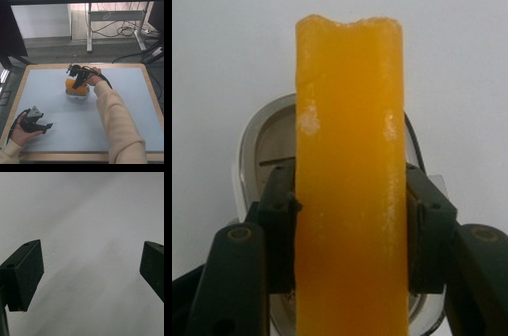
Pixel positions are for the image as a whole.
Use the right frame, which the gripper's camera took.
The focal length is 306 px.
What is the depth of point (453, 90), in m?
0.20
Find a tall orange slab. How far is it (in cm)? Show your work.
Position in the image: (350, 140)
Opposite edges: (295, 175), (406, 175)
Apparent span = 406 - 295 = 111 px
Physical span ≈ 2.9 cm
Depth = focal length * physical span / apparent span = 306 * 2.9 / 111 = 8.0 cm
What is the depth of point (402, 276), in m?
0.08
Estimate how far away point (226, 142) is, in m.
0.19
